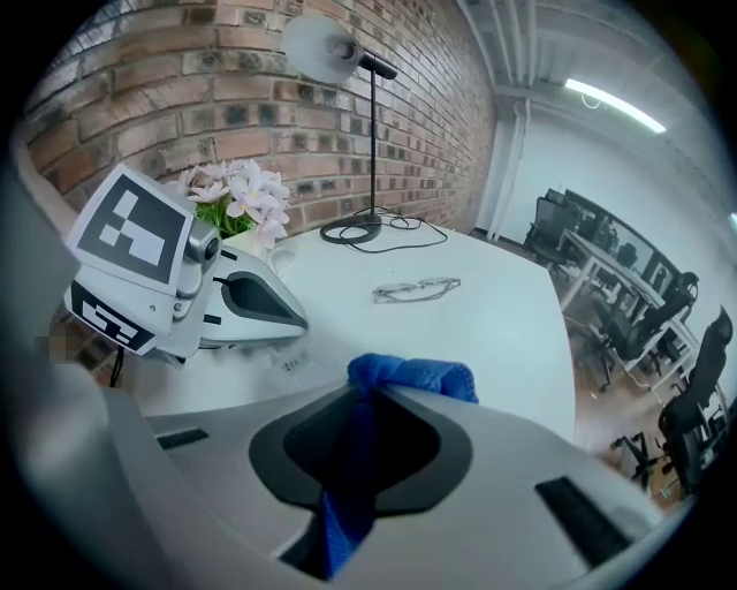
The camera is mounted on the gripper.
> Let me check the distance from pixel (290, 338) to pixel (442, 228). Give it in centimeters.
54.6 cm.
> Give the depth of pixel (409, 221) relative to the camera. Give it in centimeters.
55.3 cm.
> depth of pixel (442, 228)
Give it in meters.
0.520 m.
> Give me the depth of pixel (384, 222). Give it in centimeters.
51.9 cm.
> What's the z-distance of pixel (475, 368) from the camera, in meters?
0.158 m.
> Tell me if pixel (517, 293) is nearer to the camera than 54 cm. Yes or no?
Yes.
